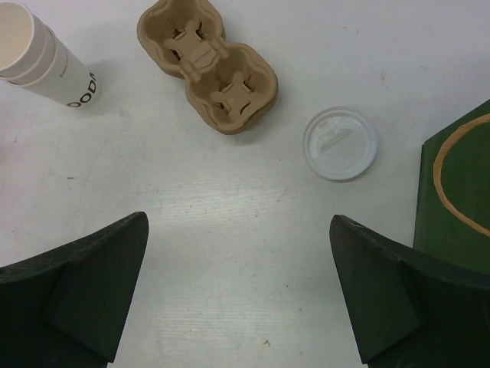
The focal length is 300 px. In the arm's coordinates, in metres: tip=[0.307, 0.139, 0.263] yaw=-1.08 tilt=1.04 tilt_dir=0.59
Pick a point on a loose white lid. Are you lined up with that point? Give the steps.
Loose white lid: at (340, 143)
Spot straight below the gripper: (272, 228)
Offset right in the image ≈ 0.090 m
Offset up in the image ≈ 0.109 m
Image right, in the arm's axes = (cos(yaw), sin(yaw)) = (cos(-1.08), sin(-1.08)) = (0.471, -0.882)
Image up, in the arm's axes = (-sin(yaw), cos(yaw)) = (0.882, 0.471)
Move = offset right × image right + offset up × image up = 0.090 × (0.471, -0.882) + 0.109 × (0.882, 0.471) = (0.139, -0.028) m
Goal = tip + move = (0.307, 0.139) + (0.139, -0.028) = (0.446, 0.111) m
Length of the move = √(0.139² + (-0.028)²) = 0.142 m
Lined up (within 0.02 m)? 0.142 ≥ 0.02, so no
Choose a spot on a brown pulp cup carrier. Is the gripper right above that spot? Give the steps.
Brown pulp cup carrier: at (207, 64)
Spot straight below the gripper: (272, 228)
Offset right in the image ≈ -0.078 m
Offset up in the image ≈ 0.206 m
Image right, in the arm's axes = (cos(yaw), sin(yaw)) = (cos(-1.08), sin(-1.08)) = (0.471, -0.882)
Image up, in the arm's axes = (-sin(yaw), cos(yaw)) = (0.882, 0.471)
Move = offset right × image right + offset up × image up = -0.078 × (0.471, -0.882) + 0.206 × (0.882, 0.471) = (0.145, 0.166) m
Goal = tip + move = (0.307, 0.139) + (0.145, 0.166) = (0.452, 0.305) m
Length of the move = √(0.145² + 0.166²) = 0.220 m
Lined up (within 0.02 m)? 0.220 ≥ 0.02, so no
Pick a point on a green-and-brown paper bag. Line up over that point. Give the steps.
Green-and-brown paper bag: at (456, 191)
Spot straight below the gripper: (272, 228)
Offset right in the image ≈ 0.175 m
Offset up in the image ≈ 0.032 m
Image right, in the arm's axes = (cos(yaw), sin(yaw)) = (cos(-1.08), sin(-1.08)) = (0.471, -0.882)
Image up, in the arm's axes = (-sin(yaw), cos(yaw)) = (0.882, 0.471)
Move = offset right × image right + offset up × image up = 0.175 × (0.471, -0.882) + 0.032 × (0.882, 0.471) = (0.111, -0.139) m
Goal = tip + move = (0.307, 0.139) + (0.111, -0.139) = (0.418, 0.000) m
Length of the move = √(0.111² + (-0.139)²) = 0.178 m
Lined up before moving (within 0.02 m)? 0.178 ≥ 0.02, so no
